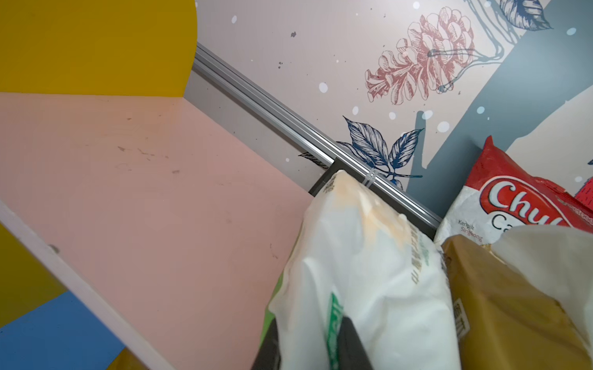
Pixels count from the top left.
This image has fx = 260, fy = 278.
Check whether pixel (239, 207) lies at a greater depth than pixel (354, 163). No
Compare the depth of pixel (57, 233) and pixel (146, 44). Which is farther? The more distant is pixel (146, 44).
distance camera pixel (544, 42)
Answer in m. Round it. Its depth is about 0.35 meters.
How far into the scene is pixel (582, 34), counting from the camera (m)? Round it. I'd say 0.34 meters.
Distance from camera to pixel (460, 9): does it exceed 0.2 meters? Yes
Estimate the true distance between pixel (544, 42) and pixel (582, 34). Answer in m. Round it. I'd say 0.04 meters.
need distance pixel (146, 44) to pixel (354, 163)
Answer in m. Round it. It comes to 0.32 meters.
